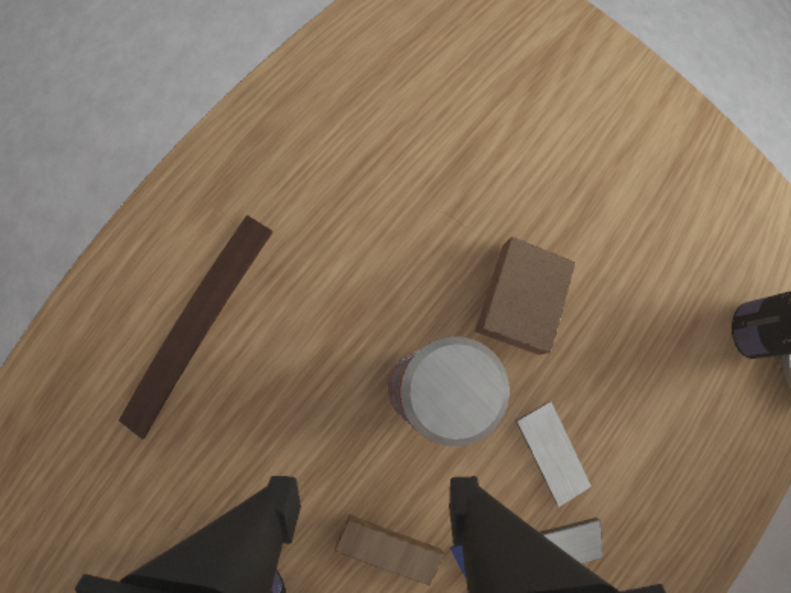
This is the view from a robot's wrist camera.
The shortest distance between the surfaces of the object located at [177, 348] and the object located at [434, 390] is 132 millimeters.
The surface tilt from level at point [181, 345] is 0°.
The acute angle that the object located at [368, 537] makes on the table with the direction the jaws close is 24°.
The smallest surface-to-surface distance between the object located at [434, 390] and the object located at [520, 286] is 30 millimeters.
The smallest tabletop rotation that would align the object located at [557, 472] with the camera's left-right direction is 63°.
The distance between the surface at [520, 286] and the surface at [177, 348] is 257 millimeters.
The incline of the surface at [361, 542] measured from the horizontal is 0°.
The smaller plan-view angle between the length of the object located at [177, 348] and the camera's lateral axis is 59°.
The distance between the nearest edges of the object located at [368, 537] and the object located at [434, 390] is 81 millimeters.
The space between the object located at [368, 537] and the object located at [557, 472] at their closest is 94 millimeters.
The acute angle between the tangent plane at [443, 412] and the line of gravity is 90°.
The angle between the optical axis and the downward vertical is 10°.
